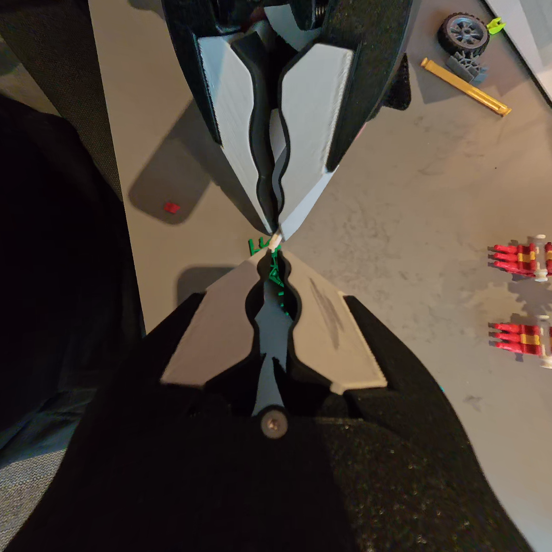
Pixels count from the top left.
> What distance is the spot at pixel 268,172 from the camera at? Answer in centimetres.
12.8 cm
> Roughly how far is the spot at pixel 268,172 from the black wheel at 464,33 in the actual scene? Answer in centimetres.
25.9 cm
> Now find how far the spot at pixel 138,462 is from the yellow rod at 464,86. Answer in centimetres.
31.9 cm
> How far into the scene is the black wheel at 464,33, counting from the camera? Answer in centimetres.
21.4 cm
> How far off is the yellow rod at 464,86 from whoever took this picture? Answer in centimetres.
20.2 cm
